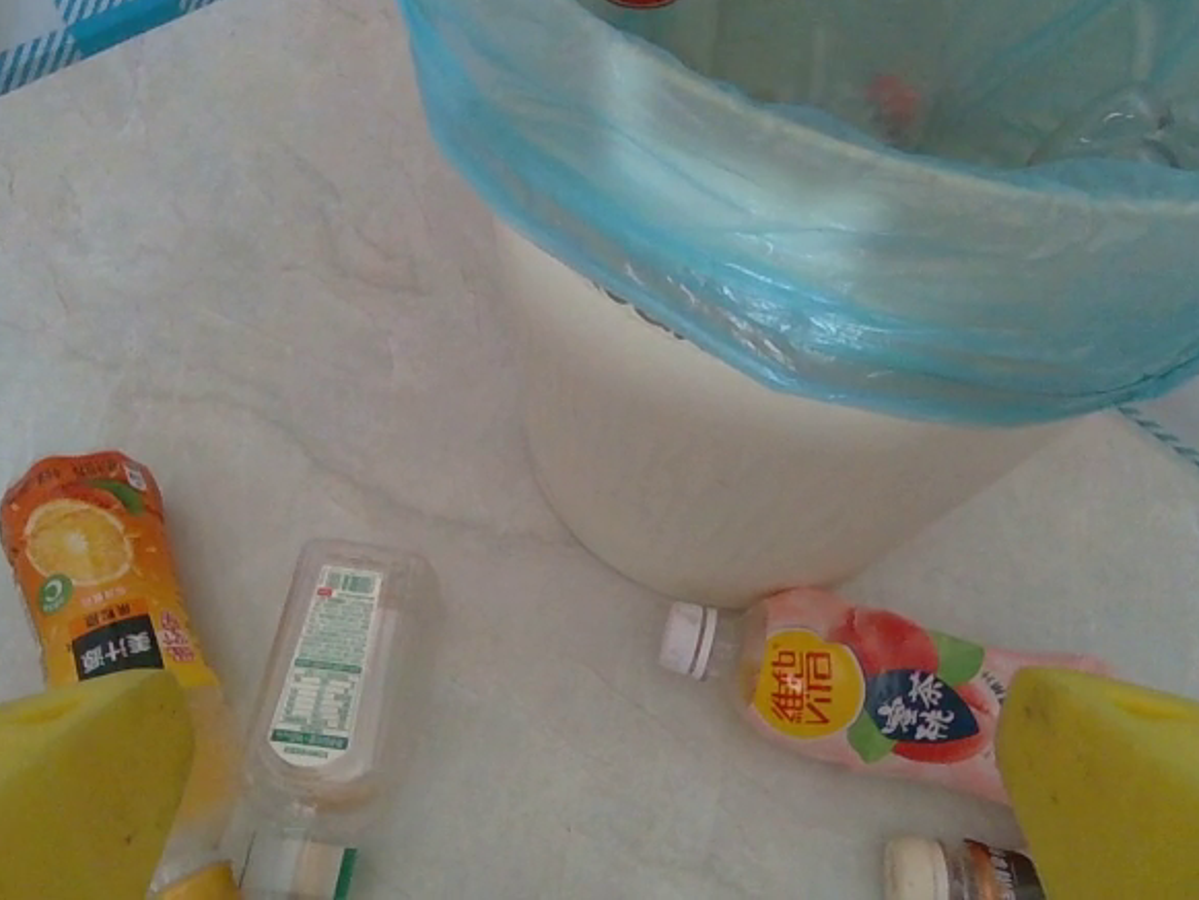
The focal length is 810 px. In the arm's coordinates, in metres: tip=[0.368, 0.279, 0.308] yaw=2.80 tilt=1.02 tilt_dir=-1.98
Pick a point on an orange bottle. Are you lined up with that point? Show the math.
Orange bottle: pixel (85, 544)
Spot straight below the gripper: (525, 861)
Offset right in the image ≈ -0.189 m
Offset up in the image ≈ 0.112 m
Image right, in the arm's axes = (cos(yaw), sin(yaw)) = (cos(2.80), sin(2.80)) = (-0.942, 0.335)
Image up, in the arm's axes = (-sin(yaw), cos(yaw)) = (-0.335, -0.942)
Move = offset right × image right + offset up × image up = -0.189 × (-0.942, 0.335) + 0.112 × (-0.335, -0.942) = (0.141, -0.169) m
New position = tip + move = (0.368, 0.279) + (0.141, -0.169) = (0.509, 0.110) m
Distance to move = √(0.141² + (-0.169)²) = 0.220 m
Lined up (within 0.02 m)? 0.220 ≥ 0.02, so no
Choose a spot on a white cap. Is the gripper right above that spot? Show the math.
White cap: pixel (689, 631)
Spot straight below the gripper: (525, 861)
Offset right in the image ≈ 0.066 m
Offset up in the image ≈ 0.084 m
Image right, in the arm's axes = (cos(yaw), sin(yaw)) = (cos(2.80), sin(2.80)) = (-0.942, 0.335)
Image up, in the arm's axes = (-sin(yaw), cos(yaw)) = (-0.335, -0.942)
Move = offset right × image right + offset up × image up = 0.066 × (-0.942, 0.335) + 0.084 × (-0.335, -0.942) = (-0.090, -0.057) m
New position = tip + move = (0.368, 0.279) + (-0.090, -0.057) = (0.278, 0.222) m
Distance to move = √((-0.090)² + (-0.057)²) = 0.107 m
Lined up (within 0.02 m)? 0.107 ≥ 0.02, so no
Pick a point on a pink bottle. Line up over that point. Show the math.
Pink bottle: pixel (849, 684)
Spot straight below the gripper: (525, 861)
Offset right in the image ≈ 0.125 m
Offset up in the image ≈ 0.058 m
Image right, in the arm's axes = (cos(yaw), sin(yaw)) = (cos(2.80), sin(2.80)) = (-0.942, 0.335)
Image up, in the arm's axes = (-sin(yaw), cos(yaw)) = (-0.335, -0.942)
Move = offset right × image right + offset up × image up = 0.125 × (-0.942, 0.335) + 0.058 × (-0.335, -0.942) = (-0.137, -0.013) m
New position = tip + move = (0.368, 0.279) + (-0.137, -0.013) = (0.231, 0.266) m
Distance to move = √((-0.137)² + (-0.013)²) = 0.138 m
Lined up already (within 0.02 m)? 0.138 ≥ 0.02, so no
